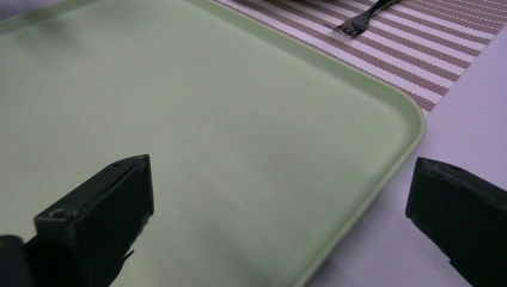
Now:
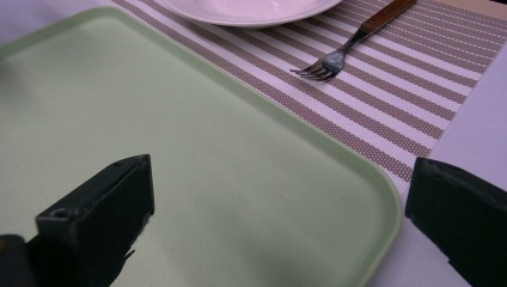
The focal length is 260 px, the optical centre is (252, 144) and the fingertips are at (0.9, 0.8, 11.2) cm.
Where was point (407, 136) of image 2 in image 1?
[426, 79]
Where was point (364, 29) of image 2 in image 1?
out of view
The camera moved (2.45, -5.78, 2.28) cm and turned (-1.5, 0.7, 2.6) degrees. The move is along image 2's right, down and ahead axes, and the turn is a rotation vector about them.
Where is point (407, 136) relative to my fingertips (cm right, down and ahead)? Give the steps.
Same point in image 1: (426, 79)
Lens distortion: small
Without the rotation = (426, 79) rotated by (1.5, -0.7, -2.6) degrees = (419, 64)
Shift in y = 64 − 136 = -72 px
Pixels from centre = 64 − 144 = -80 px
Depth = (focal length × move down − pixels from centre × move ahead) ÷ shift = (260 × (-5.78) − (-80) × 2.28) ÷ (-72) = (-1502.8 − (-182.4)) ÷ (-72) = -1320.4 ÷ (-72) = 18.3 cm
Right of the camera = (x − centre x) × depth ÷ focal length = (407 − 252) × 18.3 ÷ 260 = 10.9 cm
Down from the camera = (y − centre y) × depth ÷ focal length = (136 − 144) × 18.3 ÷ 260 = -0.6 cm
Offset = (right, down, depth) − fingertips = (10.9, -0.6, 18.3) − (0.9, 0.8, 11.2) = (10.0, -1.4, 7.1) cm
Between the fingers? no
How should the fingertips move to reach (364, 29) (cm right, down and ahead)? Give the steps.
Same point in image 1: out of view, so can't triangulate
Depth by eye ≈ 24.6 cm
Right of the camera ≈ 10.7 cm
Down from the camera ≈ -11.0 cm
Offset = (right, down, depth) − fingertips = (10.7, -11.0, 24.6) − (0.9, 0.8, 11.2) = (9.8, -11.8, 13.4) cm
Between the fingers? no
